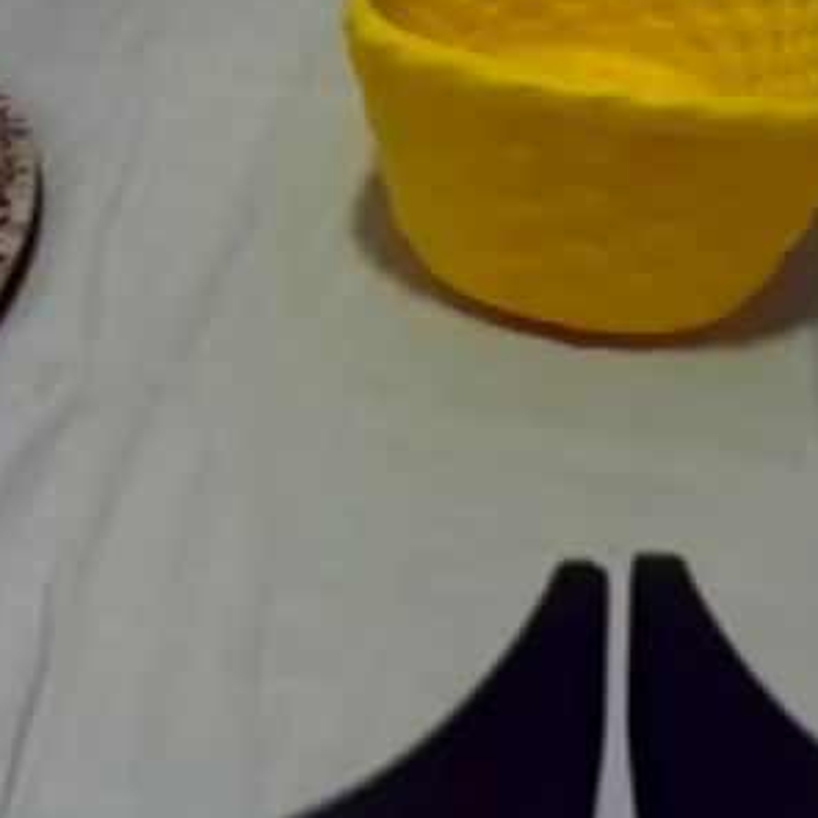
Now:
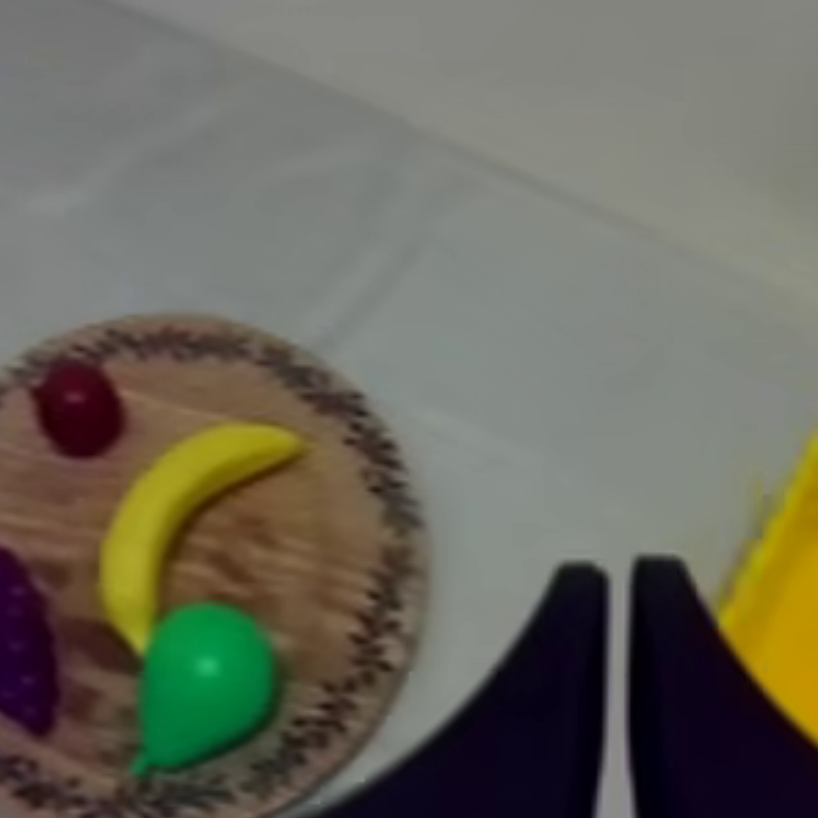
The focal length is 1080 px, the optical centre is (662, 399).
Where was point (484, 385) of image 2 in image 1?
[89, 35]
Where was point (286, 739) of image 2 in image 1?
out of view
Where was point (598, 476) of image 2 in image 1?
[226, 66]
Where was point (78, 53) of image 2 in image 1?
out of view
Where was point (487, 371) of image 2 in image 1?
[91, 25]
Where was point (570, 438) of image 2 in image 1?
[189, 46]
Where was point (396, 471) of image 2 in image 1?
out of view
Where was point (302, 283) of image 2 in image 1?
out of view
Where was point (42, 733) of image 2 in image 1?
out of view
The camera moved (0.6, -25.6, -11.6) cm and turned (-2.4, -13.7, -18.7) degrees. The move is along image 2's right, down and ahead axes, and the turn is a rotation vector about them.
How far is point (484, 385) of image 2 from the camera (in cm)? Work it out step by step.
In image 1: (89, 35)
Lens distortion: too large to triangulate
Depth: about 61.0 cm
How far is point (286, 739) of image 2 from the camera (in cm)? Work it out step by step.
In image 1: out of view, so can't triangulate
Depth: about 46.3 cm
